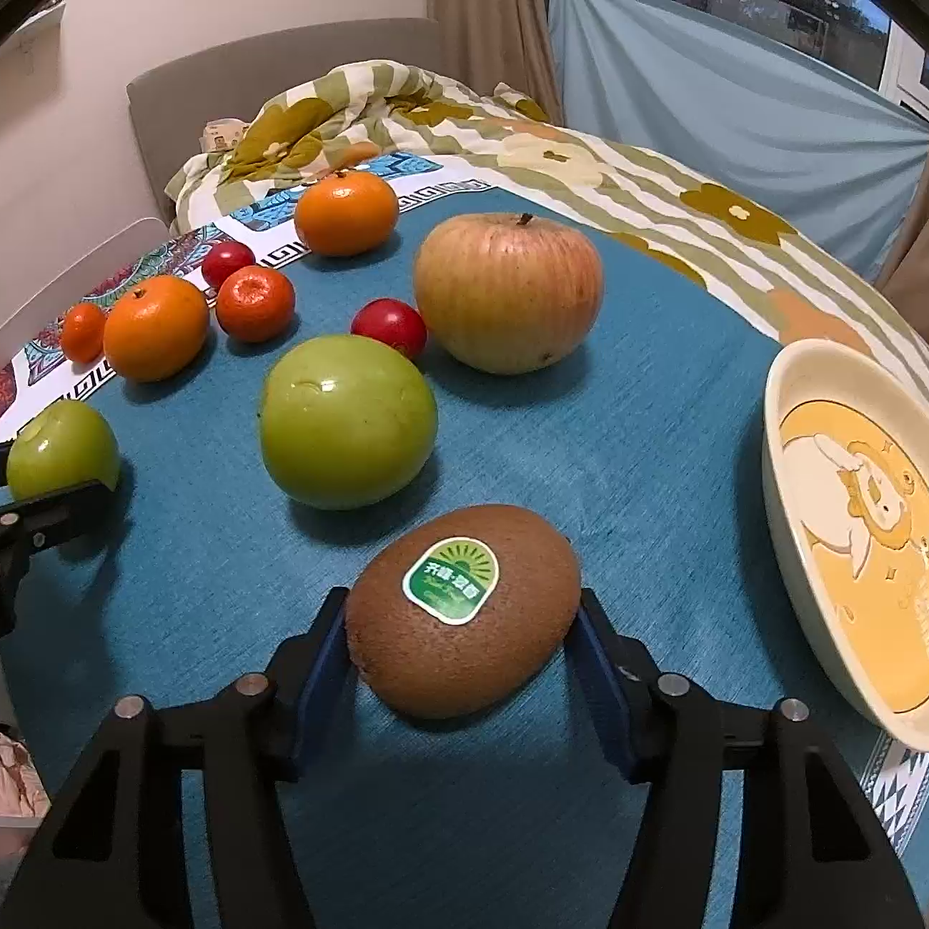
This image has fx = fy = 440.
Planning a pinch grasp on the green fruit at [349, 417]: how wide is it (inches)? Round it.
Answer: 2 in
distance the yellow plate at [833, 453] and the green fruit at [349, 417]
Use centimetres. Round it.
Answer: 22 cm
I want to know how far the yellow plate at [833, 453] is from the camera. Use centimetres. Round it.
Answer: 16 cm
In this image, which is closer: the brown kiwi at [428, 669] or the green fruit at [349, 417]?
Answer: the brown kiwi
